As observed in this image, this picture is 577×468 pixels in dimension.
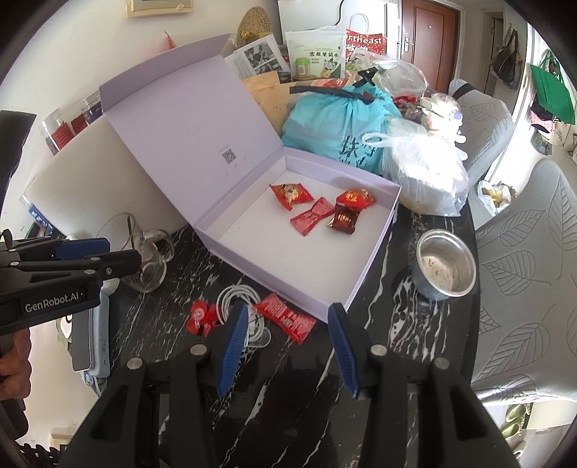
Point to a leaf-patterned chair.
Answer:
[523,270]

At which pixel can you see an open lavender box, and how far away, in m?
(266, 277), 0.262 m

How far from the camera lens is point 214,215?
12.62 inches

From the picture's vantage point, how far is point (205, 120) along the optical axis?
0.940 ft

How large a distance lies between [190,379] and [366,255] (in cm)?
30.5

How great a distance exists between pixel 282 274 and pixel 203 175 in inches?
7.14

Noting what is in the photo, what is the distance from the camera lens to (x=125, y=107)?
196 mm

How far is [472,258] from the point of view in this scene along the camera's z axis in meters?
0.241

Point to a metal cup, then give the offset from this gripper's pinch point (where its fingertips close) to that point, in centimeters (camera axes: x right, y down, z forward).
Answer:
(445,266), offset (24.9, 0.5, 15.7)

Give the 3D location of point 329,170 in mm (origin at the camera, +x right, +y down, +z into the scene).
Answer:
(78, -127, 388)

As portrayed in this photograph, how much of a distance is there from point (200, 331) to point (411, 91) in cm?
94.1

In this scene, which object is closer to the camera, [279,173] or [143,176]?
[143,176]

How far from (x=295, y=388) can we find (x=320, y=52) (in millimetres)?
748

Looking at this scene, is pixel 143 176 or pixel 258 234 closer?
pixel 143 176

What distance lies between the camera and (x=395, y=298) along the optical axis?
0.273 meters

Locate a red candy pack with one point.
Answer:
(286, 317)

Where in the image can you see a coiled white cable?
(238, 294)

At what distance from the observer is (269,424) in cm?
18.1

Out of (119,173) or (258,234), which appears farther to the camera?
(258,234)

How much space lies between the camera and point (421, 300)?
10.40 inches

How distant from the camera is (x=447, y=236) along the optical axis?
274mm

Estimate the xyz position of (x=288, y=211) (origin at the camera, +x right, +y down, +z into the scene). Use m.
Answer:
(0.002, -0.049, 0.375)
